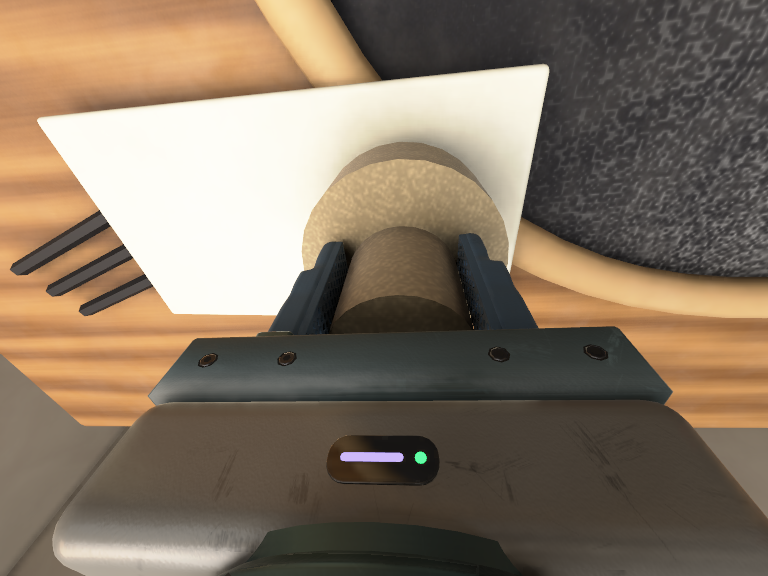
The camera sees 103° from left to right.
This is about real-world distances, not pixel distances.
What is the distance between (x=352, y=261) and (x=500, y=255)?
8.2 cm

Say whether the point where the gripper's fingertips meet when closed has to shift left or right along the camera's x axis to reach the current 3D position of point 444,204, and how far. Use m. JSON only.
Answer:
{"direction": "right", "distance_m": 0.021}

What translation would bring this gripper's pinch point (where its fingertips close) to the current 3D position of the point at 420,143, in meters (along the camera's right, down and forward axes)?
(0.013, -0.069, 0.021)

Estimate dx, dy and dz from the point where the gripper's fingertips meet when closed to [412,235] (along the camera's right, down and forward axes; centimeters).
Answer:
(0.5, -0.7, -1.8)

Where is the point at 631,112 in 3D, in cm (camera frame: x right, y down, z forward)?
(18.0, -12.7, 22.0)

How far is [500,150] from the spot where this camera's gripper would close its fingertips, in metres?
0.11

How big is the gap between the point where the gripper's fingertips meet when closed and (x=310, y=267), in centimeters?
5.6

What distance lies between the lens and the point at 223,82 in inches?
9.21

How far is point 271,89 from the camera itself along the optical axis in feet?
0.77

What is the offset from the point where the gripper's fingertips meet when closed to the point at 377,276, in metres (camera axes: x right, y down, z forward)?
(-0.012, 0.014, -0.045)

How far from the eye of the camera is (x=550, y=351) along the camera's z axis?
0.07 m

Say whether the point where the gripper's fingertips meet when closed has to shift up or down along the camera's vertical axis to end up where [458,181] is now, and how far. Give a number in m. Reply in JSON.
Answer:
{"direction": "up", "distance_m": 0.034}

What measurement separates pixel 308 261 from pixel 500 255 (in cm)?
11.0

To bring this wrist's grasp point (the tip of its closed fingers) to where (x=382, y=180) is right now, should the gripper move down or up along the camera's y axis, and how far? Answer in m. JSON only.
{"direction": "up", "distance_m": 0.035}

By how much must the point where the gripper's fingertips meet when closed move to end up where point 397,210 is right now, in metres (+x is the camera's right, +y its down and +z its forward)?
(-0.002, -0.021, -0.011)

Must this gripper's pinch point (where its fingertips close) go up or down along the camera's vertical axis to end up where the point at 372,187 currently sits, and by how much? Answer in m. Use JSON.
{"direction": "up", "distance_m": 0.032}

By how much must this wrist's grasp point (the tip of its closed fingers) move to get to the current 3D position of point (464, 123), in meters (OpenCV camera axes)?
(0.042, -0.087, 0.031)

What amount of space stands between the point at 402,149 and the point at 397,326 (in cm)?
10.7

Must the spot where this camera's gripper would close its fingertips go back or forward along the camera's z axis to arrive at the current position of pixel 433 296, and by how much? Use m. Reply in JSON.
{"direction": "back", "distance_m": 0.056}

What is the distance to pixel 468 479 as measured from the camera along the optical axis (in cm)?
4.8
